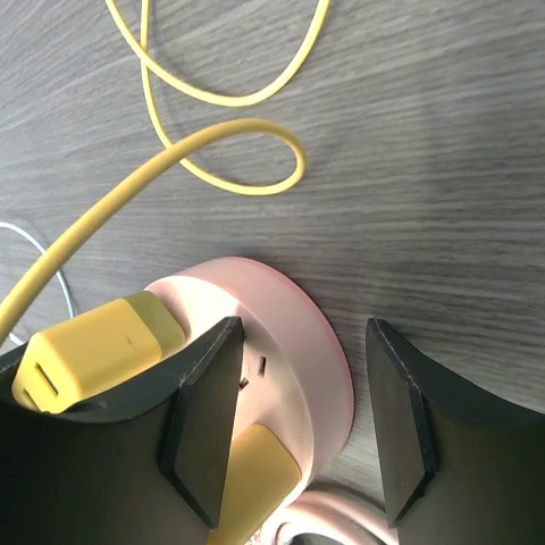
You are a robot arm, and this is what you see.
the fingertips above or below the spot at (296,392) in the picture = above
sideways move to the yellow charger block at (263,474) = 0.013 m to the left
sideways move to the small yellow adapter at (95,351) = 0.065 m to the left
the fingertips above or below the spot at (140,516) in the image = above
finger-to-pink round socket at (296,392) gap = 0.022 m
